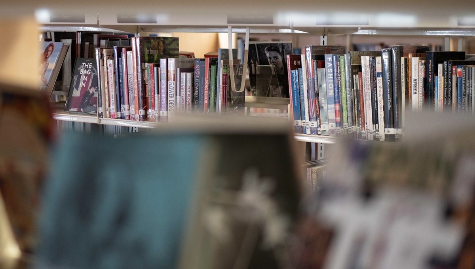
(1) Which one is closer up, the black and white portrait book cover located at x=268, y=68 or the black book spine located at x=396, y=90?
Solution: For the black and white portrait book cover located at x=268, y=68 versus the black book spine located at x=396, y=90, closer to the camera is the black book spine.
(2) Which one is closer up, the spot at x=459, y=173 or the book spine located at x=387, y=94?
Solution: For the spot at x=459, y=173 versus the book spine located at x=387, y=94, closer to the camera is the spot at x=459, y=173.
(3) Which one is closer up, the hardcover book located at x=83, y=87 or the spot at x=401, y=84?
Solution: For the hardcover book located at x=83, y=87 versus the spot at x=401, y=84, closer to the camera is the spot at x=401, y=84.
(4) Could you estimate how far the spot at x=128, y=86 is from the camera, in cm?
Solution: Measured from the camera, the spot at x=128, y=86 is 241.1 cm away.
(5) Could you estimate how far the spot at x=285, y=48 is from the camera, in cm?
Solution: The estimated depth of the spot at x=285, y=48 from the camera is 234.1 cm.
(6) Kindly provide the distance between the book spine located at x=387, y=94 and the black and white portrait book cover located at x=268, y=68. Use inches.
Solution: The book spine located at x=387, y=94 and the black and white portrait book cover located at x=268, y=68 sit about 20.7 in from each other.
